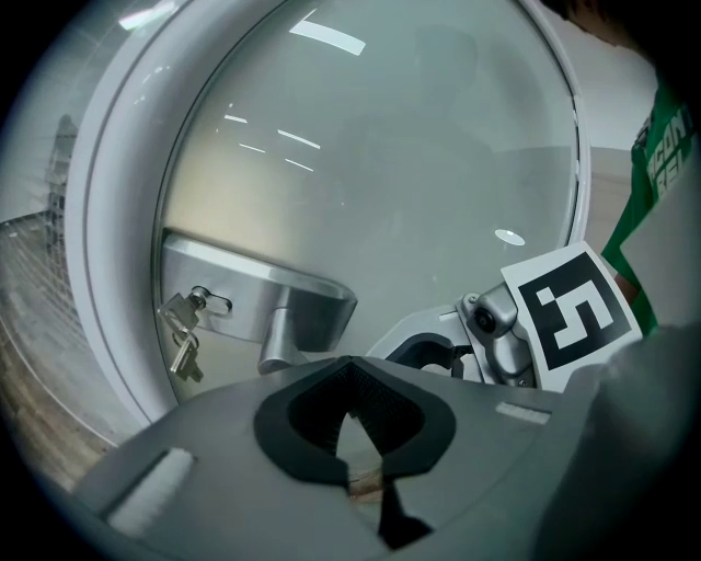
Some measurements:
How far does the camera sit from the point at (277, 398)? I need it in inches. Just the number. 2.4
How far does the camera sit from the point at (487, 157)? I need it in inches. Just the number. 6.7
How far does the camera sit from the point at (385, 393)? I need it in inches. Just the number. 2.6
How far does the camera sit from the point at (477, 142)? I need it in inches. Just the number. 6.3
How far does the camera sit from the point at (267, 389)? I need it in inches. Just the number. 2.6
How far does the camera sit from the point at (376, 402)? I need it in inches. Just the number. 2.7
